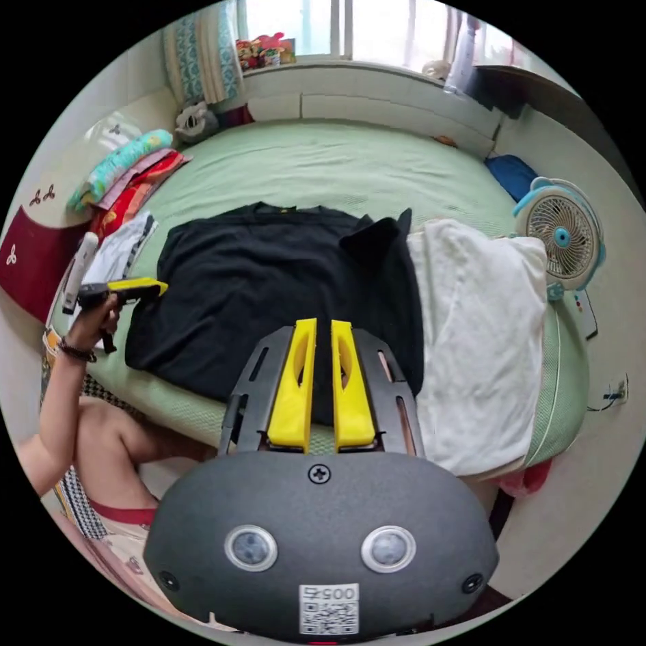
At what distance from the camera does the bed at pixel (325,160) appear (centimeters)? approximately 52.2 cm
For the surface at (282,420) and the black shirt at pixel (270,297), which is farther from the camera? the black shirt at pixel (270,297)
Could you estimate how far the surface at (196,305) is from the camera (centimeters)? approximately 31.1 cm
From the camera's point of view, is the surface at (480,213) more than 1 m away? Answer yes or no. no
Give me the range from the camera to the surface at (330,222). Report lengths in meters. approximately 0.371 m
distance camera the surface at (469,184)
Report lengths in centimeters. approximately 52.3 cm
